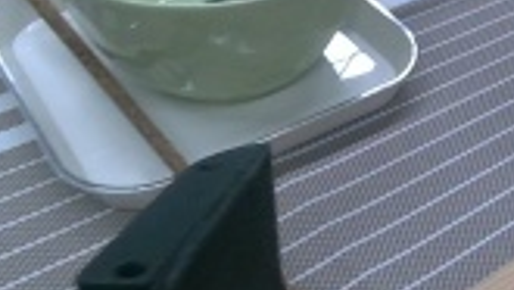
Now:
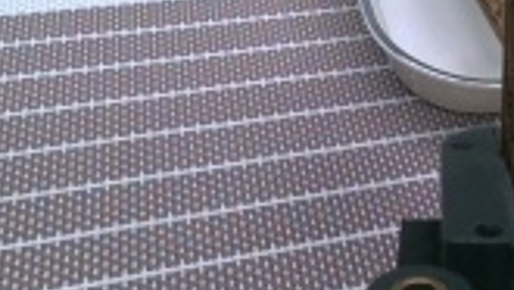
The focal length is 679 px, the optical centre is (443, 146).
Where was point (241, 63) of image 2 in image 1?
out of view
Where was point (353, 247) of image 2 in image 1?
out of view
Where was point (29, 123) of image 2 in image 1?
out of view
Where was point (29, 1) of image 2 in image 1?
out of view
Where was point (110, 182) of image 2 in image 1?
out of view
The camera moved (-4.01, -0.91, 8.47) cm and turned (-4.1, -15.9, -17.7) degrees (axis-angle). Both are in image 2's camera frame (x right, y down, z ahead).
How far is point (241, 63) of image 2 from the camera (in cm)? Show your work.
Same point in image 1: out of view, so can't triangulate
Estimated depth ≈ 18.0 cm
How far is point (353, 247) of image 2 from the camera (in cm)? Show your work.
Same point in image 1: out of view, so can't triangulate
Estimated depth ≈ 15.0 cm
